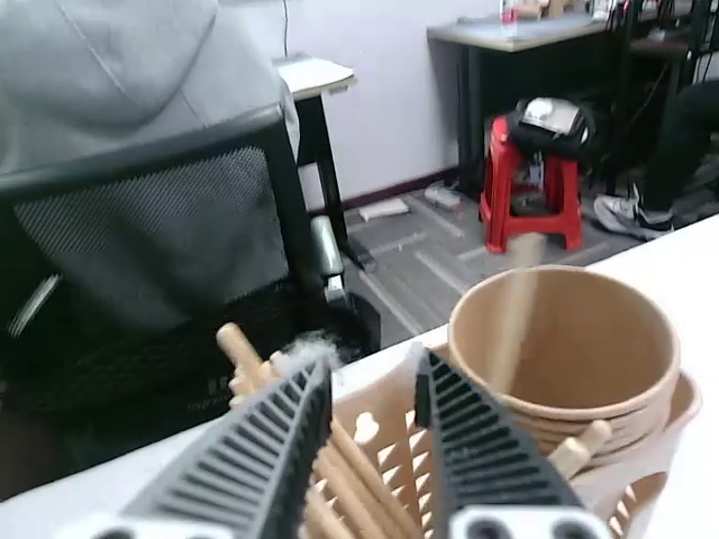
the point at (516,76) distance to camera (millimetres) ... 2041
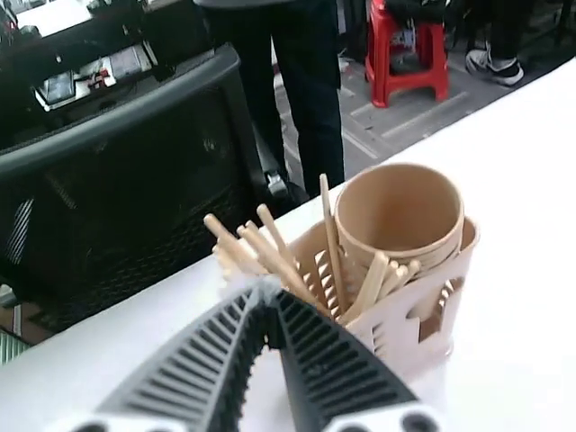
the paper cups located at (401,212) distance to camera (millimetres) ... 289
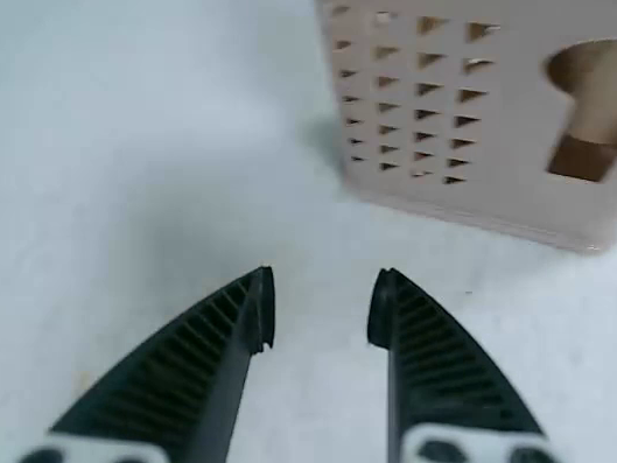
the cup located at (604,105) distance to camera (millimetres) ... 179
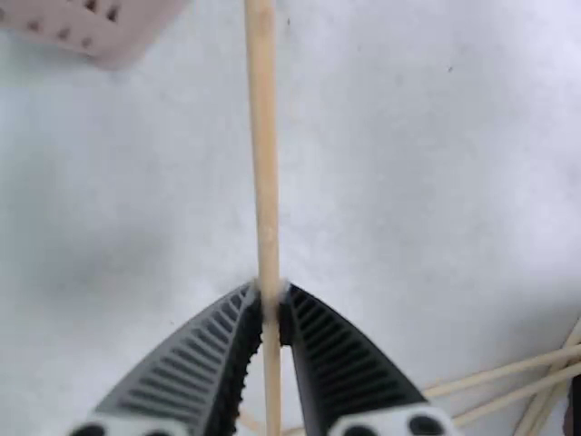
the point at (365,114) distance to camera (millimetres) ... 190
